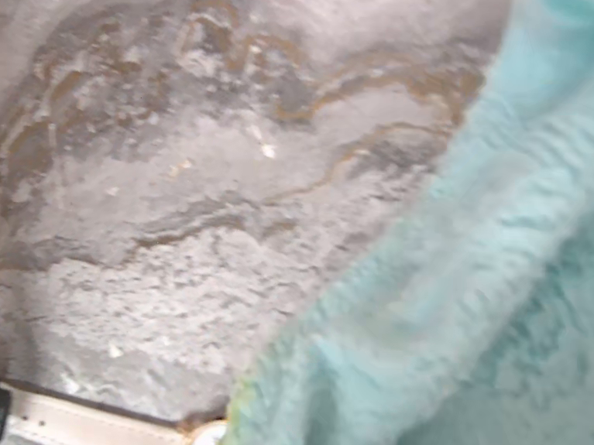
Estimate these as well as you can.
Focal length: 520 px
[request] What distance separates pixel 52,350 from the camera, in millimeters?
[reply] 156
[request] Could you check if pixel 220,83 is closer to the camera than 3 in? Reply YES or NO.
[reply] NO
